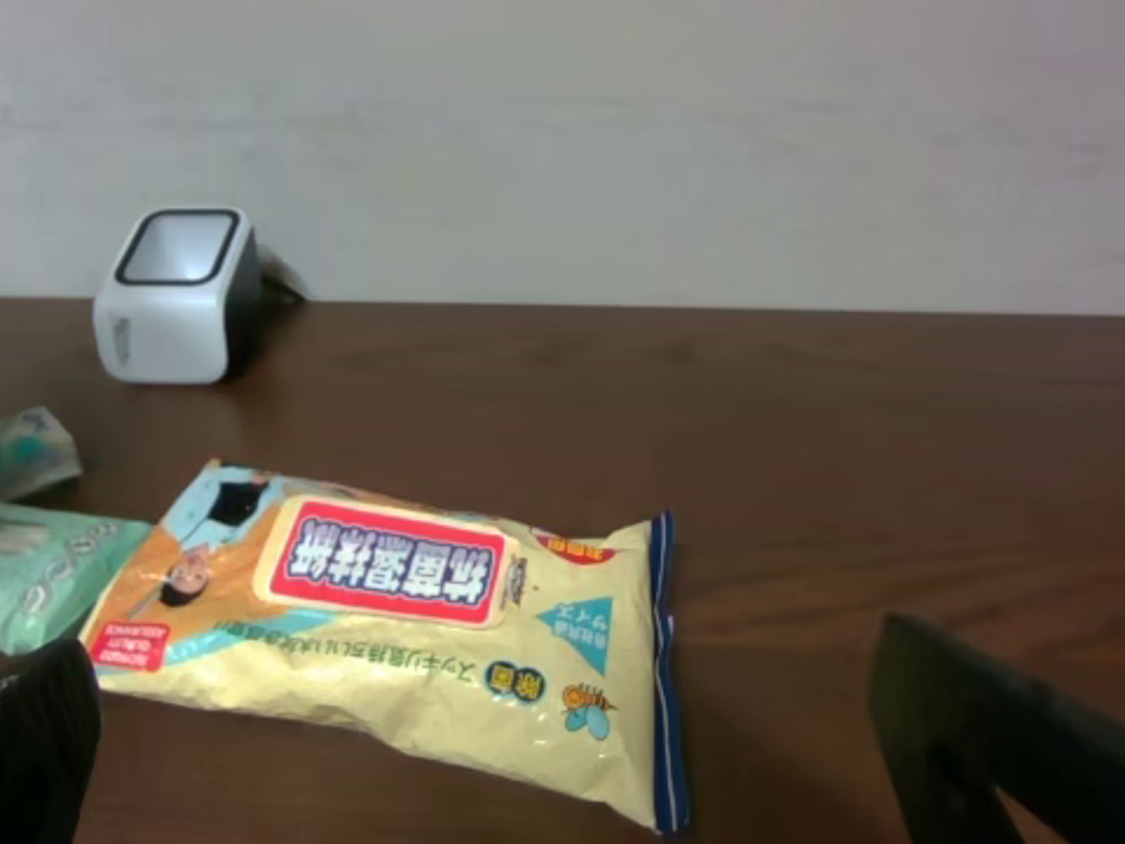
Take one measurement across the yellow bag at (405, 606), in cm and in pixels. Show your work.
Actual size ≈ 20.0 cm
Edge pixels: (149, 541), (669, 673)
Size in pixels = √((669 − 149)² + (673 − 541)²) = 536 px
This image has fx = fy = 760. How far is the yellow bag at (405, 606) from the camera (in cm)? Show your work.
Distance from the camera = focal length × actual size ÷ size in pixels = 760 × 20.0 ÷ 536 = 28.4 cm
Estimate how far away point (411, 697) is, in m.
0.246
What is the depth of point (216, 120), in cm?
55.9
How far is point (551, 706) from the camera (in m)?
0.240
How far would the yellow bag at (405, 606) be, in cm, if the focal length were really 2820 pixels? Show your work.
Distance from the camera = focal length × actual size ÷ size in pixels = 2820 × 20.0 ÷ 536 = 105.2 cm
